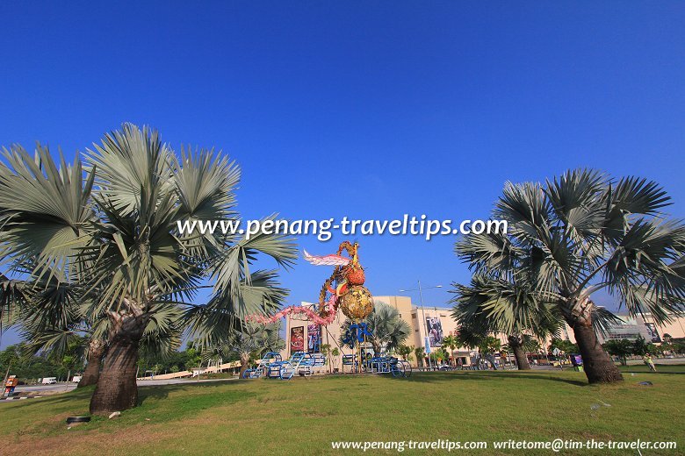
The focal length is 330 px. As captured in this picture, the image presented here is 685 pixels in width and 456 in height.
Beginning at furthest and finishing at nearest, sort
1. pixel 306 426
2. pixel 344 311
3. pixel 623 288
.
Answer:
pixel 344 311 → pixel 623 288 → pixel 306 426

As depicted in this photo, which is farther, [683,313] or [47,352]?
[47,352]

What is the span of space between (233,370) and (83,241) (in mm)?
69576

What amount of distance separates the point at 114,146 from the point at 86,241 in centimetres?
286

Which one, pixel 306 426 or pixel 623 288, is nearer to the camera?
pixel 306 426

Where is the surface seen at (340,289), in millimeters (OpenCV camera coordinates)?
(-154, 4340, 23188)

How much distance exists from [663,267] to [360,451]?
10520 millimetres

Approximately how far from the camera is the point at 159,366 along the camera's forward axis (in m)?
79.2

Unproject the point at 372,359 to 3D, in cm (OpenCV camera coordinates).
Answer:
(195, 852, 2133)

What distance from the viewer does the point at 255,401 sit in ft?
34.1

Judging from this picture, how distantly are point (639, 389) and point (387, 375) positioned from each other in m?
12.3

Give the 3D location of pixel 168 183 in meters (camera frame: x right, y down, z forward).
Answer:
(-5.48, -1.39, 10.40)

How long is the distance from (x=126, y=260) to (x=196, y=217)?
2883 millimetres

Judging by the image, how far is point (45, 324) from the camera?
1108 cm

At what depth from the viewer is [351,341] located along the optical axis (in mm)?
23047

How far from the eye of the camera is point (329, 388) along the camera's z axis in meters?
13.1

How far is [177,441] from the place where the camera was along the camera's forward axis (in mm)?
6105

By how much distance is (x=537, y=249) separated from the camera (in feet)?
39.7

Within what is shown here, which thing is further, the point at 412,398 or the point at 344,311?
the point at 344,311

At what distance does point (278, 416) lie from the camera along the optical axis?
8.02m

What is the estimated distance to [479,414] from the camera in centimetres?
720

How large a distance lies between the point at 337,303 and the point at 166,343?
11338mm

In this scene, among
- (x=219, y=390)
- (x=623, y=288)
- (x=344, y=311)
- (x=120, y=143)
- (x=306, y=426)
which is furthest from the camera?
(x=344, y=311)
